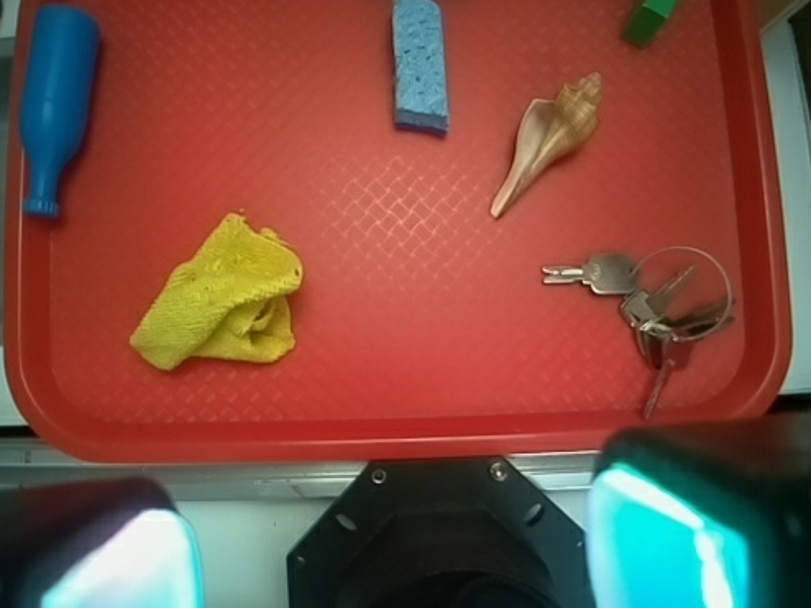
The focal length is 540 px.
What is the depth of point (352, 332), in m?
0.265
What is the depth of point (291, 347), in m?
0.259
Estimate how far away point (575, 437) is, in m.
0.249
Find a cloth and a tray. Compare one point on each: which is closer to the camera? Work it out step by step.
Cloth: at (219, 298), depth ≈ 21.6 cm
Tray: at (391, 294), depth ≈ 26.6 cm
Depths: 21.6 < 26.6
Answer: cloth
